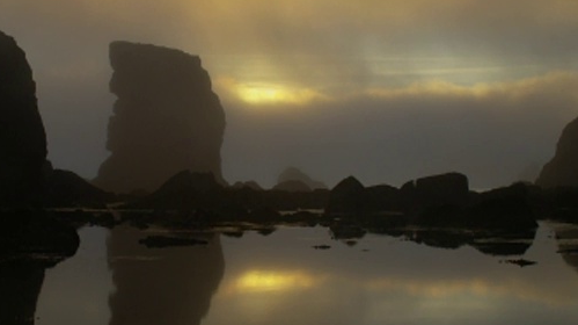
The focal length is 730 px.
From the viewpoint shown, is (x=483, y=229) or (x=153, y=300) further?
(x=483, y=229)

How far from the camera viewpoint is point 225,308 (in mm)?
24094

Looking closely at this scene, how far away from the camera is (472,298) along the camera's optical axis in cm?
2601

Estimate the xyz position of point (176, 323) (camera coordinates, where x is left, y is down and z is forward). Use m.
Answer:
(3.26, 4.66, 20.98)

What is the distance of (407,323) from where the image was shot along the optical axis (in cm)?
2166

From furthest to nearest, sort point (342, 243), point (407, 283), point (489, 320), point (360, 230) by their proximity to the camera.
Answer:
point (360, 230)
point (342, 243)
point (407, 283)
point (489, 320)

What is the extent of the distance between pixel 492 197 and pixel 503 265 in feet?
119

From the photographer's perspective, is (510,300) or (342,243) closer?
(510,300)

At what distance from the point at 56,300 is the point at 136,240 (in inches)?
1182

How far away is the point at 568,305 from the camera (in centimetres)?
2464

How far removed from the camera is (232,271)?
114 feet

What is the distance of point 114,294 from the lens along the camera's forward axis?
26.5 metres

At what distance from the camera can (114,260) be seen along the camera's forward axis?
1537 inches

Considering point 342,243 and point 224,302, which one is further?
point 342,243

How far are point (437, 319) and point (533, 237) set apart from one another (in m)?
39.2

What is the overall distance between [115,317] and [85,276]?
1051cm

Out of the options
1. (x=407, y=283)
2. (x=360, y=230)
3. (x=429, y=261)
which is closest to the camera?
(x=407, y=283)

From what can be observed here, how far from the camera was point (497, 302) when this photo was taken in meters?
25.3

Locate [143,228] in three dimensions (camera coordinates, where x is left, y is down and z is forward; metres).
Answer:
(14.38, 6.49, 71.15)

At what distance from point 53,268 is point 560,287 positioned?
22.2 meters

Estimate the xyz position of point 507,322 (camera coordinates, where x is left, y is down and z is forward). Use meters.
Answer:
(-6.22, 4.58, 21.79)

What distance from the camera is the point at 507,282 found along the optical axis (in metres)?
30.3

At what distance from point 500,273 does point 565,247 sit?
15.7m
